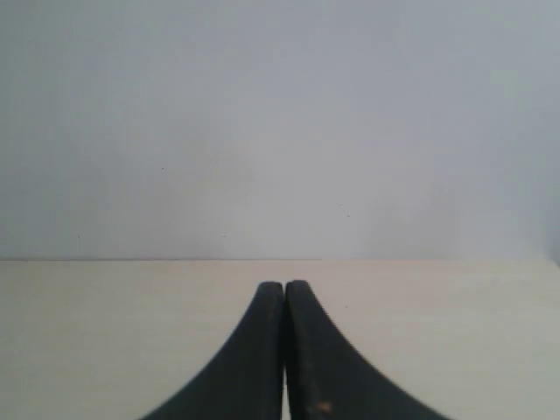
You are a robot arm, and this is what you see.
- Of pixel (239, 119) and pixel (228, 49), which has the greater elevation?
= pixel (228, 49)
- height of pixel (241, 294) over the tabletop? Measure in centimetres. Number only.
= 0.0
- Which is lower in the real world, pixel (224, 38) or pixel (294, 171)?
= pixel (294, 171)
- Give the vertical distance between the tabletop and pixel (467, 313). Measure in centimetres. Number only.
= 0.0
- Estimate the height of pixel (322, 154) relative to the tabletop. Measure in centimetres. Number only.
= 18.6
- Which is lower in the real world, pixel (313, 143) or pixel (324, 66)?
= pixel (313, 143)
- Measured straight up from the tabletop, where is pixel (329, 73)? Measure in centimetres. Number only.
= 30.8
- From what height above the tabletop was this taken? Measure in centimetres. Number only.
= 34.5
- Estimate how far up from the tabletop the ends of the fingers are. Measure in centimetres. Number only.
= 27.5
